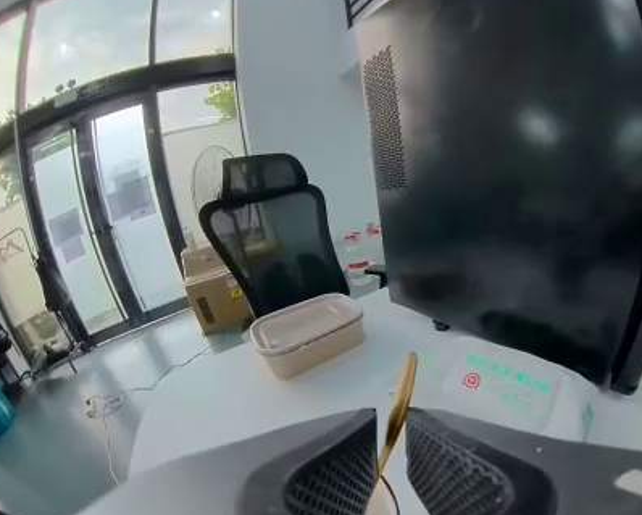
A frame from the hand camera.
1. How far from the camera would you say the surface at (265, 238) is? (Unit: m) Digits only.
0.937
2. Determine whether the surface at (513, 272) is positioned at a distance of less than 0.084 meters from the camera.
No.
3. What's the range from the camera to the surface at (279, 81)? (Unit: m) Digits only.
2.452
4. Tell me the distance from the viewpoint to the surface at (473, 91). (Unit: m) Digits only.
0.190
5. Let me know the depth of the surface at (313, 175). (Unit: m) Digits only.
2.744
6. Which is nearer to us in this shot, the surface at (249, 268) or the surface at (186, 147)?
surface at (249, 268)
